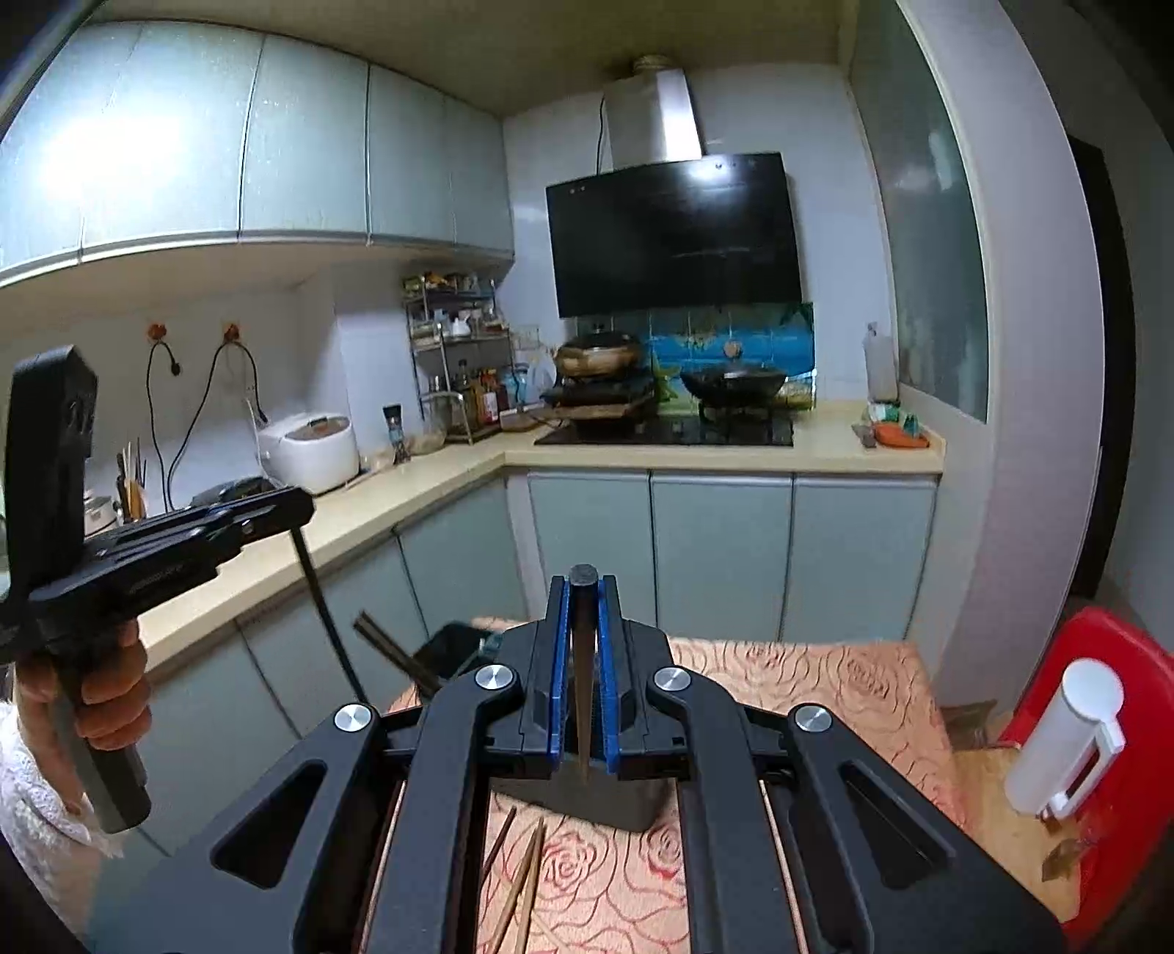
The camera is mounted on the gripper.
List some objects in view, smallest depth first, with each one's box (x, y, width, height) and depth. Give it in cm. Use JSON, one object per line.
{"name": "white rice cooker", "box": [258, 413, 102, 82], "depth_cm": 103.9}
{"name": "black wok", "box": [680, 363, 107, 45], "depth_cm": 112.7}
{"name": "black range hood", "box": [547, 153, 256, 165], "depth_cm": 125.5}
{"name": "black gas stove", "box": [535, 406, 258, 41], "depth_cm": 125.6}
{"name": "black pepper grinder", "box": [382, 404, 28, 61], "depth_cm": 128.3}
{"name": "metal spice rack", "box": [404, 274, 111, 171], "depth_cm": 140.4}

